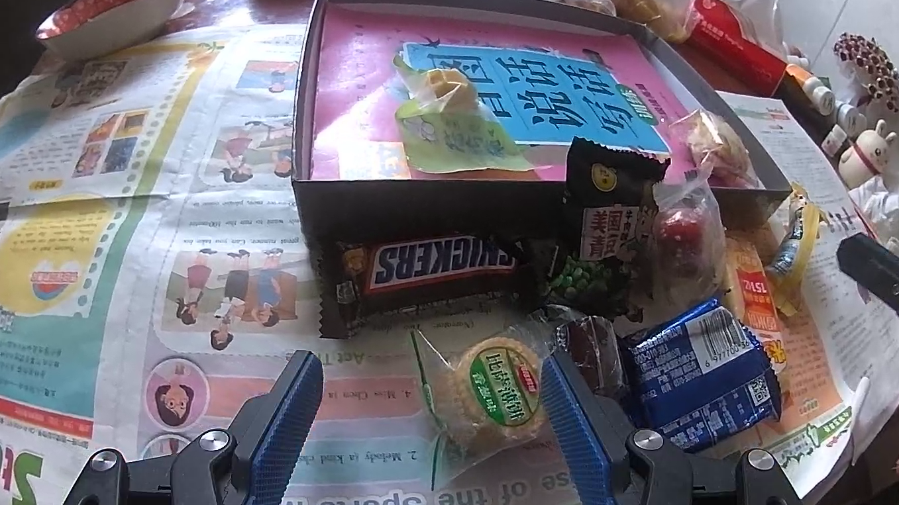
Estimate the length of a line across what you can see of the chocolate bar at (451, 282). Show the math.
Actual size ≈ 8.0 cm
Edge pixels: (321, 291), (532, 278)
Size in the image = √((532 − 321)² + (291 − 278)²) = 211 px
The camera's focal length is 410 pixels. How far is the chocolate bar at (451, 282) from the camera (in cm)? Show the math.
Distance = focal length × actual size / size in the image = 410 × 8.0 / 211 = 15.5 cm
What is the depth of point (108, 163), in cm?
17.3
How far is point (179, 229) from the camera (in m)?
0.159
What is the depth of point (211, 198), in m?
0.173
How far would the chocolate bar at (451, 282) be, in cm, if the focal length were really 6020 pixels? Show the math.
Distance = focal length × actual size / size in the image = 6020 × 8.0 / 211 = 228.2 cm
